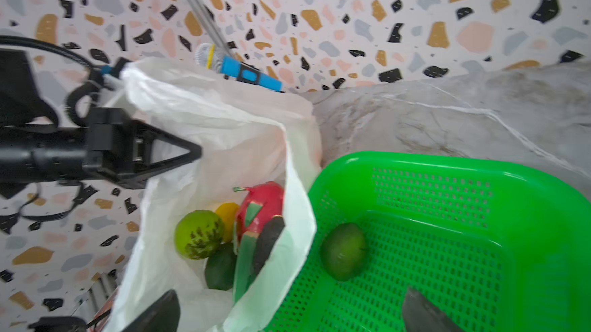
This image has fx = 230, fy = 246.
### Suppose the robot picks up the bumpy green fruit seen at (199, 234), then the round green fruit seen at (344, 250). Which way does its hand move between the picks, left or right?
Right.

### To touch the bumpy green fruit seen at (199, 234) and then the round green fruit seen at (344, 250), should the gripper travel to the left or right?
Right.

